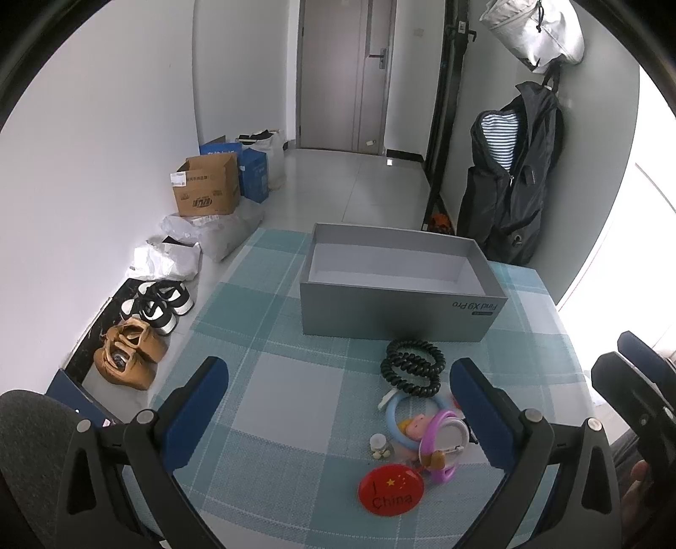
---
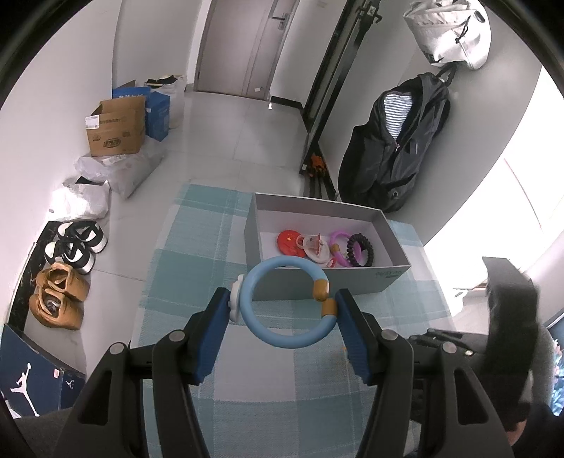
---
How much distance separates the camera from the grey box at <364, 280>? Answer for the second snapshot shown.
about 22.5 centimeters
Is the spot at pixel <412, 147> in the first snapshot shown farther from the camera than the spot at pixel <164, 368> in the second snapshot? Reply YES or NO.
YES
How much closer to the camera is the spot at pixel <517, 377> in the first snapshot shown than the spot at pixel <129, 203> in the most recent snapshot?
53.9 centimeters
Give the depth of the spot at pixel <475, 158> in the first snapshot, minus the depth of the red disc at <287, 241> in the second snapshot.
15.2 centimeters
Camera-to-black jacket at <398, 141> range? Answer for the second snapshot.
about 44.8 centimeters
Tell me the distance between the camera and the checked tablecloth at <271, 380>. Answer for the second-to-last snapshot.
about 19.9 centimeters
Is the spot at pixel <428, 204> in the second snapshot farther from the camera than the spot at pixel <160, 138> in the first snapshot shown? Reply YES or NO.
NO
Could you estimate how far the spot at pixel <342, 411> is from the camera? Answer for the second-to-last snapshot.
about 18.4 centimeters
